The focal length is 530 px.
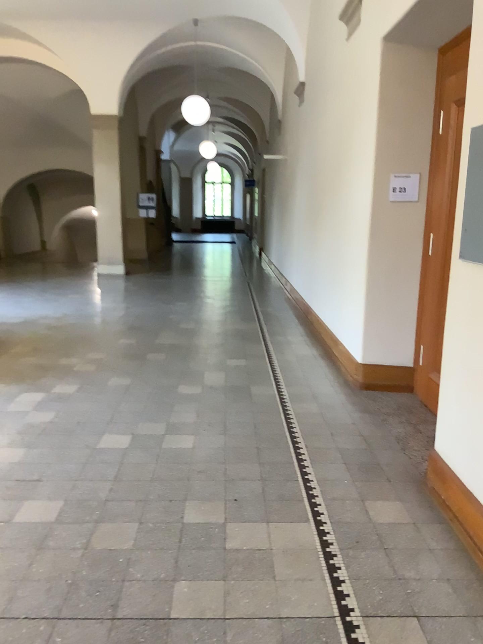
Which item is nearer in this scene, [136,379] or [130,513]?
[130,513]

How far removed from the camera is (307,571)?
2.16 m

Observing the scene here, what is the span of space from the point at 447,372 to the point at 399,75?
2.48 metres

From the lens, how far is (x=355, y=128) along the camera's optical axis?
4508 millimetres

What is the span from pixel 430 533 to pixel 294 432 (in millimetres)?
1200

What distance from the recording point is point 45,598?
2.00 meters

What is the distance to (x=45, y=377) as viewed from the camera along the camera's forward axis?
175 inches

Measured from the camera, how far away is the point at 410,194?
415 cm

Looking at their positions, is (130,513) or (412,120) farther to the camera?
(412,120)

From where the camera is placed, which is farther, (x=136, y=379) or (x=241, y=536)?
(x=136, y=379)

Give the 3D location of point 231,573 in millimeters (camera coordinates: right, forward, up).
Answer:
(-36, 2141, -1036)

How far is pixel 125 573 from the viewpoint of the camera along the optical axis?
7.00 ft

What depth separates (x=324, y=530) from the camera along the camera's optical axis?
8.00ft

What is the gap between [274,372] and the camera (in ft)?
15.3

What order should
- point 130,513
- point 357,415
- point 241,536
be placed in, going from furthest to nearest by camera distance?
point 357,415 → point 130,513 → point 241,536

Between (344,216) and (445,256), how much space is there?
1.20 m

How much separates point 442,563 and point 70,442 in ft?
7.16

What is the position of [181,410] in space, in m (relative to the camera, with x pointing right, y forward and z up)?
(-0.43, 3.84, -0.68)

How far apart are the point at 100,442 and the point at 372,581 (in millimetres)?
1838

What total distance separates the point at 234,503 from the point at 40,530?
0.91 meters

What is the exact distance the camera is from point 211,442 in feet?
11.0

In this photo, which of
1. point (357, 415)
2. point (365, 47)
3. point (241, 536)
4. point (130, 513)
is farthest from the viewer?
point (365, 47)

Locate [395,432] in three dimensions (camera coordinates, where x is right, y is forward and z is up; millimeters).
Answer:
(1017, 3518, -775)
